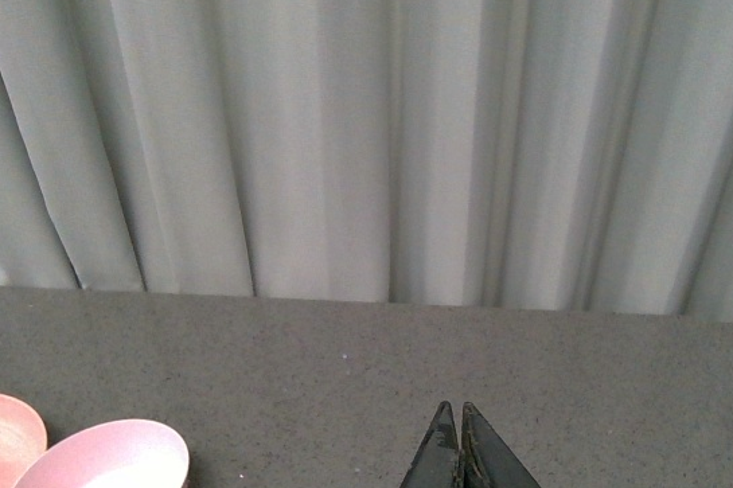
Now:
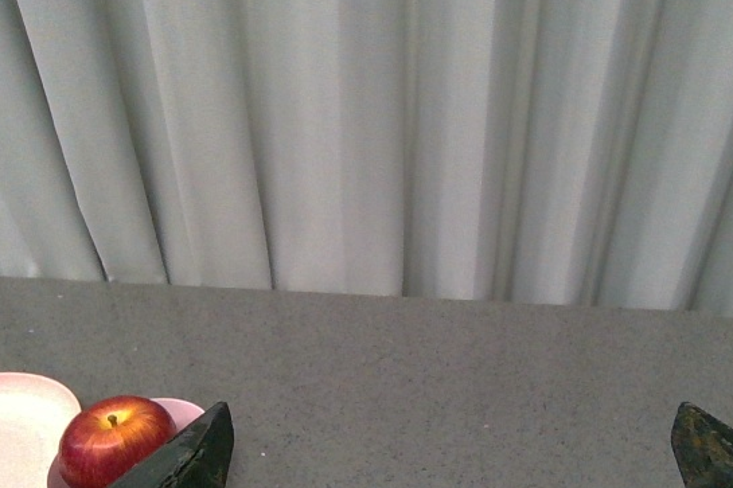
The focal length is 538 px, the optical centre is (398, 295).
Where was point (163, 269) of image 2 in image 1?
[139, 276]
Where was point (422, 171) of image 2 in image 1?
[409, 173]
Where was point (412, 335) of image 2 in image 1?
[399, 344]
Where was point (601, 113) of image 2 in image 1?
[594, 112]
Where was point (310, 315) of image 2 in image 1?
[292, 323]
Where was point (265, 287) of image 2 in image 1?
[246, 293]
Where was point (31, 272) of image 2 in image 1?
[0, 280]
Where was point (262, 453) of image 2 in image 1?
[241, 475]
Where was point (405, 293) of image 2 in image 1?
[392, 299]
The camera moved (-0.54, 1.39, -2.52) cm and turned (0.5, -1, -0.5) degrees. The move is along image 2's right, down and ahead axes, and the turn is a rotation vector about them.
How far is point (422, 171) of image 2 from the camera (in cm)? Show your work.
In image 1: (409, 173)
Lens distortion: small
Corrected for the turn = (409, 173) rotated by (-0.5, 1, 0.5) degrees = (419, 178)
Disparity in y = 178 − 171 = 7 px, too small to triangulate
Depth ≈ 65.9 cm
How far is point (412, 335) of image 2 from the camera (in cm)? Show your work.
In image 1: (399, 344)
Lens distortion: small
Corrected for the turn = (399, 344) rotated by (-0.5, 1, 0.5) degrees = (408, 349)
Disparity in y = 349 − 335 = 14 px
Pixels from centre = 349 − 295 = 54 px
Depth = (focal length × move down − pixels from centre × move ahead) ÷ disparity = (538 × 1.39 − 54 × (-2.52)) ÷ 14 = (747.82 − (-136.08)) ÷ 14 = 883.9 ÷ 14 = 63.1 cm
